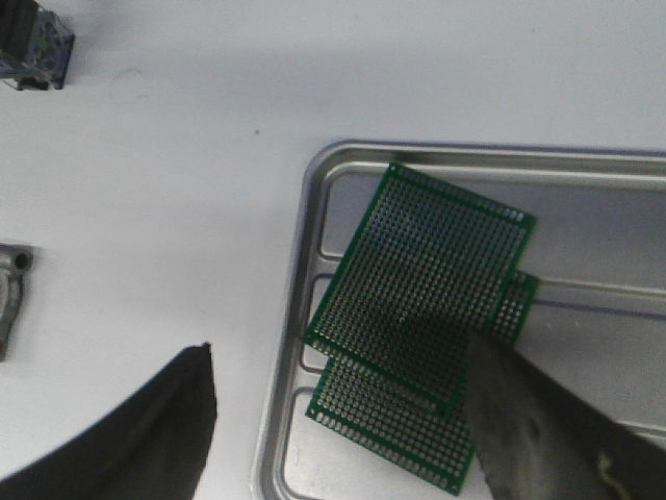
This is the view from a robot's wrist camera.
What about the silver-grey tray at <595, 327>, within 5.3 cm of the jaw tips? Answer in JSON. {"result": false}
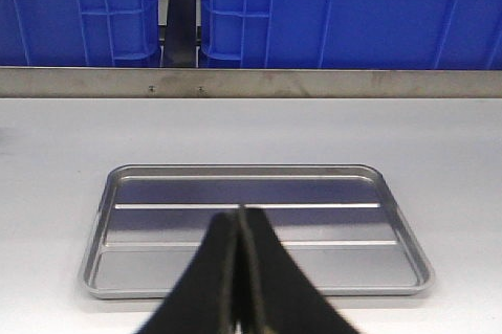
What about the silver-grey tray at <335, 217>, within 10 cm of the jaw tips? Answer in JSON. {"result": false}
